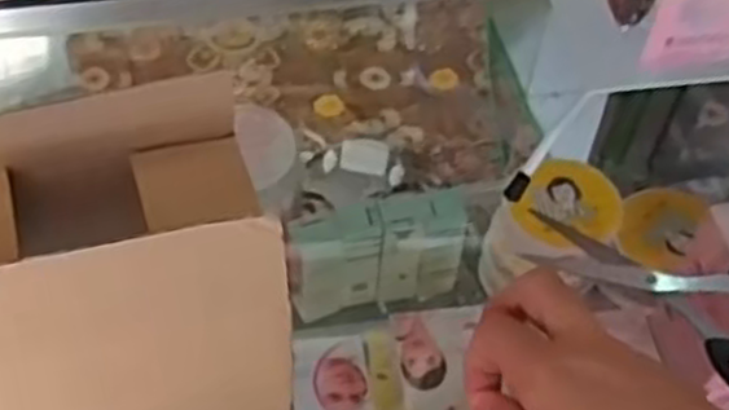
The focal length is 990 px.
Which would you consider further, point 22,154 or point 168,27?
point 168,27

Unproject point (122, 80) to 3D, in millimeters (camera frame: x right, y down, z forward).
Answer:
(-493, -253, 1995)

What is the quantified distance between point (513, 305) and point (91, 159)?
0.193m

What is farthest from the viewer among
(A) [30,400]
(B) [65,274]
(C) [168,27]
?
(C) [168,27]

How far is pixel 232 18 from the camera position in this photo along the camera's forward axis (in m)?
1.959

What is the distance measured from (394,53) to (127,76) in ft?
1.786

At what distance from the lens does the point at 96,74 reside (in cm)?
196.9

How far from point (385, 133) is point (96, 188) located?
1.547 m

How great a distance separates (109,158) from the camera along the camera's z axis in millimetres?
374

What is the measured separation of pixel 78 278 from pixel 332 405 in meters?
0.378

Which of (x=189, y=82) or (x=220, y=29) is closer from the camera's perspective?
(x=189, y=82)

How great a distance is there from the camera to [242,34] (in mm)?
1974

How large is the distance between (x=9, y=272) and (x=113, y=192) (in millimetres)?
82

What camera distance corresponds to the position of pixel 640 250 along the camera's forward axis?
2.397ft

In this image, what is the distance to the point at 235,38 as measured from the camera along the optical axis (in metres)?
1.973

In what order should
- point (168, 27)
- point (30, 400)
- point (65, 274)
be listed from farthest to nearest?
point (168, 27) → point (30, 400) → point (65, 274)

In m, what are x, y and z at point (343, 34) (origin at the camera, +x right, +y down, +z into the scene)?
(-0.043, -0.344, 2.004)

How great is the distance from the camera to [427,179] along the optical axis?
71.72 inches

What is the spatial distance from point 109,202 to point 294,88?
64.56 inches

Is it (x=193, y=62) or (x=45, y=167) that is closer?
(x=45, y=167)

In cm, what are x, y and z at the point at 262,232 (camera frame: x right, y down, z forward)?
(-3.3, 0.9, 31.9)

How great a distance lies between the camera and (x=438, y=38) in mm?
2023

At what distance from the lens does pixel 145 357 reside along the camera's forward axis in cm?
34.7
